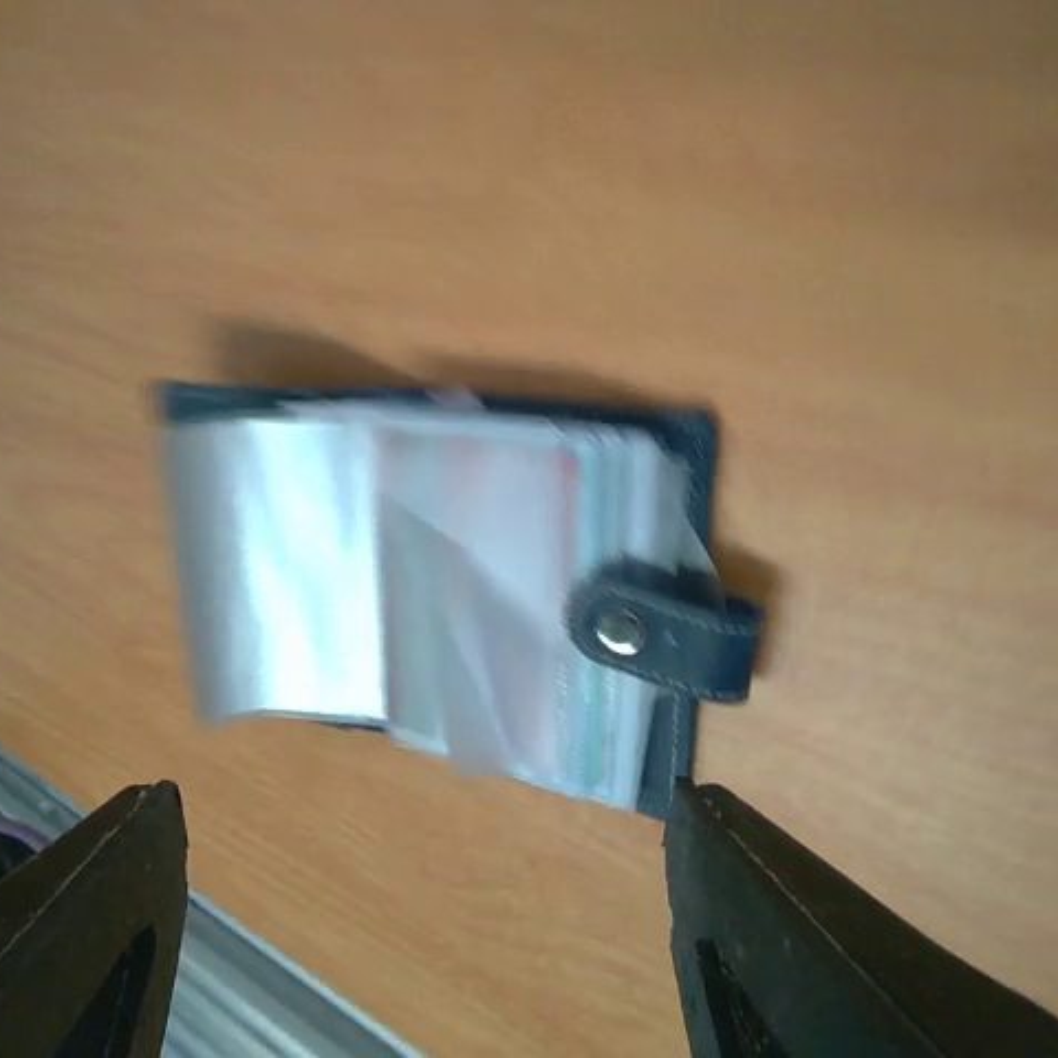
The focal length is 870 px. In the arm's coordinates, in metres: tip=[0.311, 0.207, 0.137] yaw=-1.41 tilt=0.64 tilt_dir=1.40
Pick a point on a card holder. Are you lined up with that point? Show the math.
Card holder: pixel (657, 627)
Spot straight below the gripper: (744, 558)
Error right in the picture ≈ -0.014 m
Error up in the picture ≈ -0.015 m
Picture right, in the arm's axes = (cos(yaw), sin(yaw)) = (cos(-1.41), sin(-1.41)) = (0.160, -0.987)
Picture up, in the arm's axes = (-sin(yaw), cos(yaw)) = (0.987, 0.160)
Move = error right × picture right + error up × picture up = -0.014 × (0.160, -0.987) + (-0.015) × (0.987, 0.160) = (-0.017, 0.011) m
Target = tip + move = (0.311, 0.207) + (-0.017, 0.011) = (0.294, 0.218) m
Length of the move = √((-0.017)² + 0.011²) = 0.02025 m
Lined up (within 0.02 m)? 0.02025 ≥ 0.02, so no
